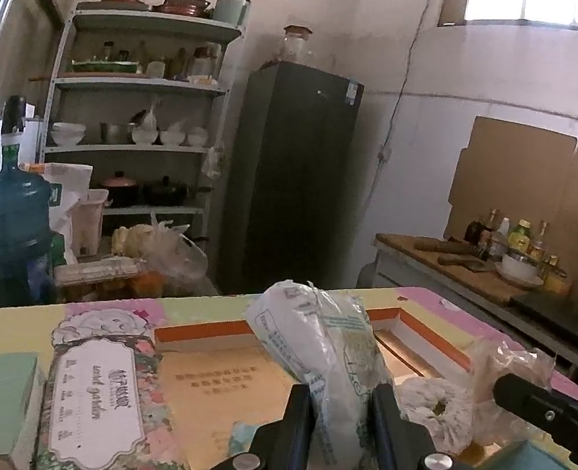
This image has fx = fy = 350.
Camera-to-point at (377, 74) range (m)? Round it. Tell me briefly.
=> Roughly 2.1 metres from the viewpoint.
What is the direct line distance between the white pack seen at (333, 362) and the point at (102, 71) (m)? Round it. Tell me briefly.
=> Straight line: 1.9 metres.
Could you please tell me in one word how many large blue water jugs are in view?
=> One
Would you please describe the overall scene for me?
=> This looks like a kitchen, with a tall dark cabinet-like unit and a rack of bowls and pots behind a table. On the table are a shallow open box and a floral-patterned item, and a crinkly clear and white plastic packet is in front of the camera at the gripper. A counter with bottles runs along the right side.
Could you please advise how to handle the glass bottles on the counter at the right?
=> Grip each bottle gently but firmly around its body and keep it upright, since glass can break if dropped.
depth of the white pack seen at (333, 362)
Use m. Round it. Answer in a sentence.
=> Its depth is about 0.1 metres.
